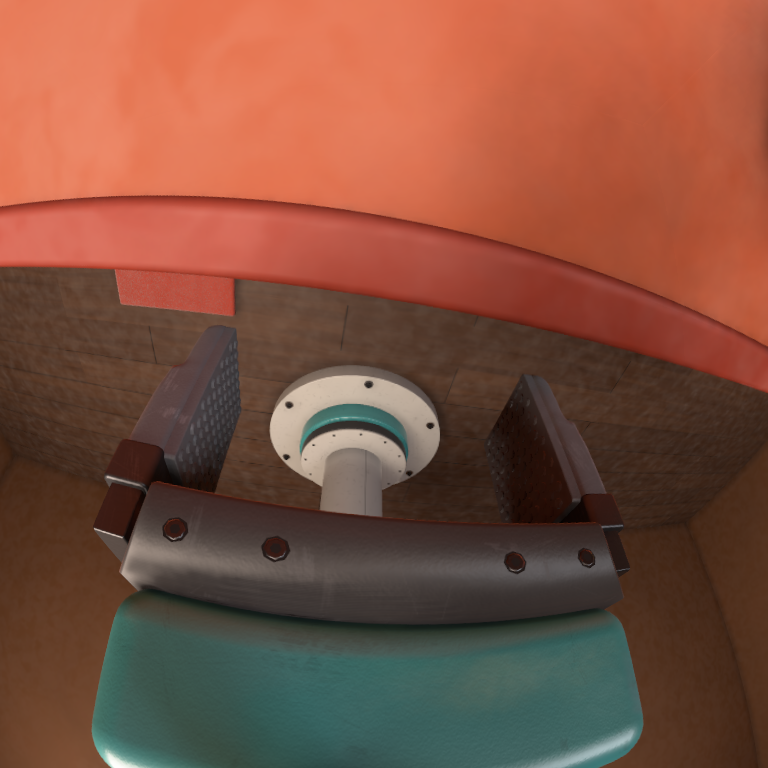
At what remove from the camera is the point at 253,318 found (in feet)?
3.119

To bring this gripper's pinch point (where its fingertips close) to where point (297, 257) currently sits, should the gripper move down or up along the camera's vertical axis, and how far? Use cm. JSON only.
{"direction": "up", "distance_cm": 3.7}

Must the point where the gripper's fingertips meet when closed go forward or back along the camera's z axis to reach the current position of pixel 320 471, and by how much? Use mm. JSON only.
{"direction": "forward", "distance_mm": 1010}

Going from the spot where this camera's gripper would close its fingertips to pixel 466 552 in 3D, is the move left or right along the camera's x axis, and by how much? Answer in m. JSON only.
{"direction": "right", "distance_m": 0.018}

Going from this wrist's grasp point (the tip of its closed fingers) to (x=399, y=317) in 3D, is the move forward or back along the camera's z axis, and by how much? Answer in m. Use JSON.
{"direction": "forward", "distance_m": 0.829}

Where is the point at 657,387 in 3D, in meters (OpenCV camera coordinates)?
(0.980, 0.013, 1.131)

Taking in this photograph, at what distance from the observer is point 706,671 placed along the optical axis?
112.5 centimetres

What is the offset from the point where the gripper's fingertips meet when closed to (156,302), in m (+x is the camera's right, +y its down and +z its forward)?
(-0.605, -0.221, 0.753)

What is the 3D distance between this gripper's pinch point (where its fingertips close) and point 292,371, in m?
0.971

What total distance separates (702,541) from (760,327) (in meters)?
2.755

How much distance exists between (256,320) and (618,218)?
0.960 meters

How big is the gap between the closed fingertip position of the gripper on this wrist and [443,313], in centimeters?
85.6

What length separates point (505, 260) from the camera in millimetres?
99

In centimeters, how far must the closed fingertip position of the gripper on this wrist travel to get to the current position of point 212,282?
87.8

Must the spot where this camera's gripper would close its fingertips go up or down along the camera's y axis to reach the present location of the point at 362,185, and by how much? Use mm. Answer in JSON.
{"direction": "up", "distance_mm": 54}

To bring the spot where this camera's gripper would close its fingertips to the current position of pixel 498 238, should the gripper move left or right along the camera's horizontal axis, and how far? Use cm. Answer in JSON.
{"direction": "right", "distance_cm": 3.5}

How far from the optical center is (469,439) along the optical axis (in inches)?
49.86

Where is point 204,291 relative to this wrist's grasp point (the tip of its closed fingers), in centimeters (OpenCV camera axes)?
(-44.9, -23.6, 74.3)

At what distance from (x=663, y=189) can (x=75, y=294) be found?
4.212ft

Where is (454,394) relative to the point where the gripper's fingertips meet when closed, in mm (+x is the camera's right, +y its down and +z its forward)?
(214, 28, 1001)
